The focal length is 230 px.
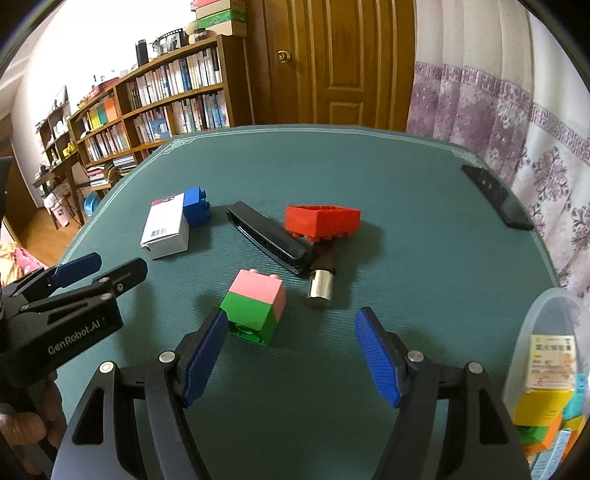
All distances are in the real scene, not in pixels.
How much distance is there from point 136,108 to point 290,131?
131.7 centimetres

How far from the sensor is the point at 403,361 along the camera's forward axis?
6.9cm

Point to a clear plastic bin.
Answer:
[531,332]

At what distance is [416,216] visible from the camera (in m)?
0.227

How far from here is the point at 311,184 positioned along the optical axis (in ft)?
0.914

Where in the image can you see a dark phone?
[494, 196]

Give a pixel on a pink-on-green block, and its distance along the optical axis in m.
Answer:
[254,307], 0.137 m

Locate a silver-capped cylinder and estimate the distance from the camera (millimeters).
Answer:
(321, 288), 159 millimeters

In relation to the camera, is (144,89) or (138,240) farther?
(144,89)

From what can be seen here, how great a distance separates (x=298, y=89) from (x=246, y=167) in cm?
97.4

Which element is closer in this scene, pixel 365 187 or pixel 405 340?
pixel 405 340

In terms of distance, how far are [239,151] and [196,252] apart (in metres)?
0.238

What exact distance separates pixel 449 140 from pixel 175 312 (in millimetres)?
679

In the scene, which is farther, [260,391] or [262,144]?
[262,144]

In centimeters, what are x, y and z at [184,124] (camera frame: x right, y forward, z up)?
(-61.5, 105.6, 73.7)

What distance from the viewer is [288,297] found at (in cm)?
17.4

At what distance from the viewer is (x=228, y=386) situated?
13.0cm

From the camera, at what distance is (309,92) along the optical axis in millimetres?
970

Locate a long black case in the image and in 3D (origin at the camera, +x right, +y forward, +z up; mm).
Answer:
[267,236], at (-18, 182, 13)

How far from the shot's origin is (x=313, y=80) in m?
0.914

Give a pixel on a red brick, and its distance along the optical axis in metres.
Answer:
[323,220], 0.162 metres

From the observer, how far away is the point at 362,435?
0.101 meters

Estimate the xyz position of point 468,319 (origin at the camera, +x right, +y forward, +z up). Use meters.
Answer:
(0.148, 0.141, -0.055)
